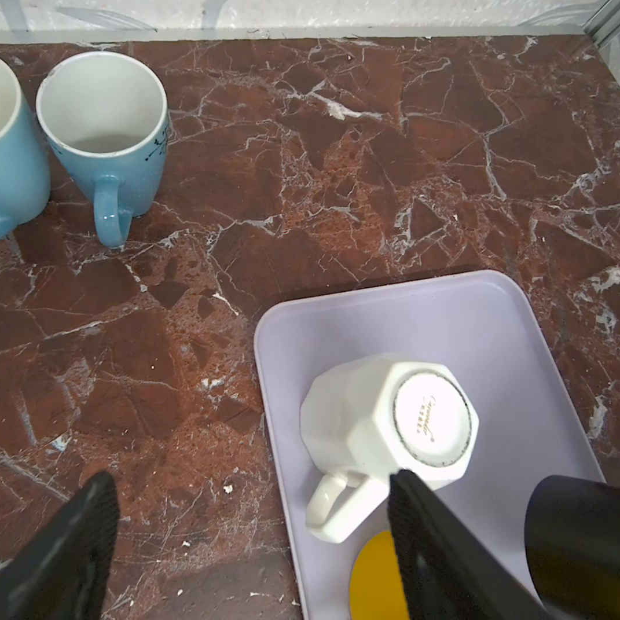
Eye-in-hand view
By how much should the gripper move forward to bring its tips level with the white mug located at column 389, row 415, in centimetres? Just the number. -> 9.2
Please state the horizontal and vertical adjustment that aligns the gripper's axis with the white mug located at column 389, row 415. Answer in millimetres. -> right: 74, down: 71
